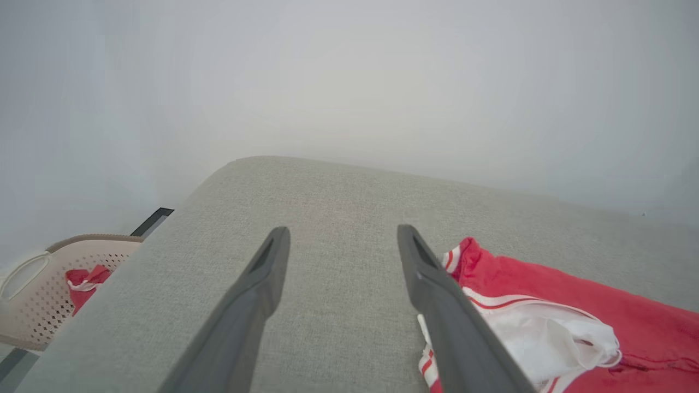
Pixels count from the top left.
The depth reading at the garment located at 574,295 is 25.4 cm.
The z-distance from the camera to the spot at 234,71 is 55.8 cm.
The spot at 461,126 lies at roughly 57.0 cm from the camera.
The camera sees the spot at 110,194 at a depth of 65.3 cm.
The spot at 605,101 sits 51.4 cm from the camera.
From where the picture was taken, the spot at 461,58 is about 49.7 cm away.
